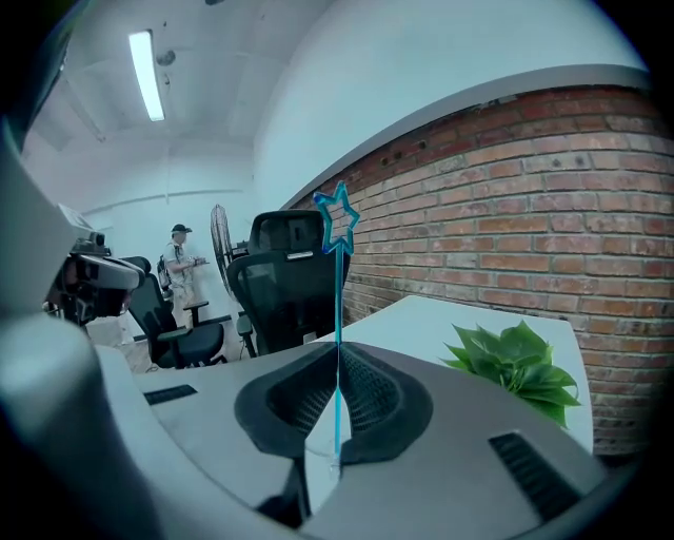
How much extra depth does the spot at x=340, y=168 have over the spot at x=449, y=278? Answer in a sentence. The additional distance from the camera to the spot at x=340, y=168, beyond the spot at x=449, y=278, is 0.27m.
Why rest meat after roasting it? Resting lets the juices settle back through the meat so it stays moist when cut.
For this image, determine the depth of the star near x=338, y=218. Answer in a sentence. The range from the camera to the star near x=338, y=218 is 1.01m.
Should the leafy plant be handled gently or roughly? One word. Gently
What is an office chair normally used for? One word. Sitting
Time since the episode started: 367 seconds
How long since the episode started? 367 seconds
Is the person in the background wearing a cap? Yes, the person is wearing a dark cap.
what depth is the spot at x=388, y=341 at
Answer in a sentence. In this image, the depth of the spot at x=388, y=341 is roughly 0.39m.
